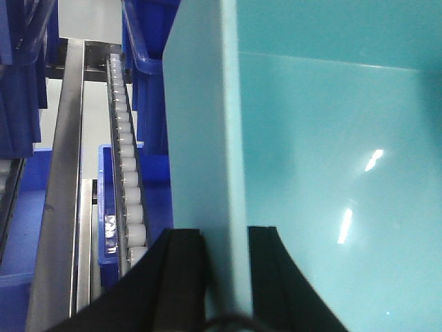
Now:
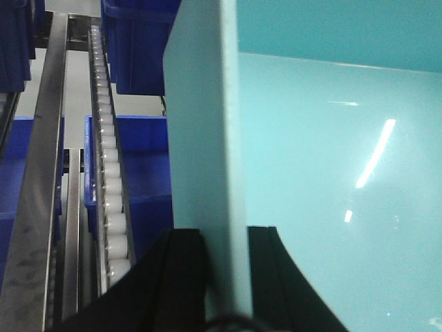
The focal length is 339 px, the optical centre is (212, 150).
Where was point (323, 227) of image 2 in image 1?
[324, 225]
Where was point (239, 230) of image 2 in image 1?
[239, 228]
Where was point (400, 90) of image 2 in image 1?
[402, 87]
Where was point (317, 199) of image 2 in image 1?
[318, 197]
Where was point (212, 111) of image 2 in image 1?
[212, 107]
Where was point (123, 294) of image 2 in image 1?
on the gripper
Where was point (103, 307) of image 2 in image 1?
on the gripper
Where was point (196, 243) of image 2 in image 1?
on the gripper
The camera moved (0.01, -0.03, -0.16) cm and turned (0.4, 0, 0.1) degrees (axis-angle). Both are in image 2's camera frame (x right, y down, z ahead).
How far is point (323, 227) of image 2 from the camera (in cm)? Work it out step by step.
Same point in image 1: (324, 225)
Lens distortion: small
Corrected for the turn = (324, 225) rotated by (-0.4, 0, -0.1) degrees = (324, 227)
Shift in x = 324 - 323 = 1 px, too small to triangulate
Depth by eye ≈ 21.2 cm
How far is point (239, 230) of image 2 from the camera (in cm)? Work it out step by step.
Same point in image 1: (239, 228)
Lens distortion: small
Corrected for the turn = (239, 228) rotated by (-0.4, 0, -0.1) degrees = (239, 230)
Shift in x = 239 - 239 = 0 px, too small to triangulate
Depth by eye ≈ 9.2 cm
